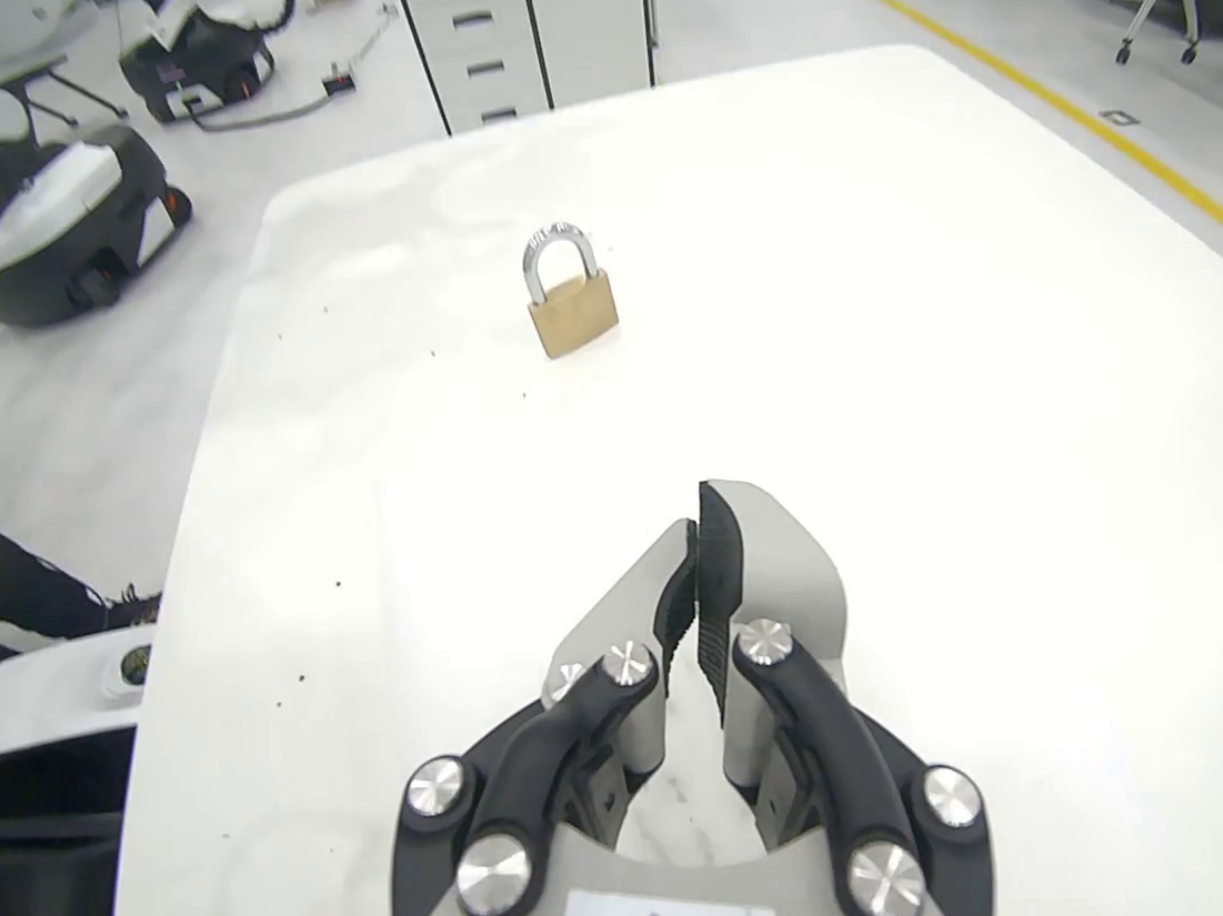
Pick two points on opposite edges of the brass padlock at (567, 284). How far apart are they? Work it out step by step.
Physical size ≈ 4.0 cm
Opposite edges: (531, 299), (603, 270)
Apparent size = sqrt((603 - 531)^2 + (299 - 270)^2) = 78 px
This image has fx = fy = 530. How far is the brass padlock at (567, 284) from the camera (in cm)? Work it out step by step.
Depth = focal length * physical size / apparent size = 530 * 4.0 / 78 = 27.2 cm
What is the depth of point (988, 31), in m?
2.453
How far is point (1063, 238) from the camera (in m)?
0.298
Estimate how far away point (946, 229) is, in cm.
31.3
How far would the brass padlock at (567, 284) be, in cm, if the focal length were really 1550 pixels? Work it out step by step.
Depth = focal length * physical size / apparent size = 1550 * 4.0 / 78 = 79.5 cm
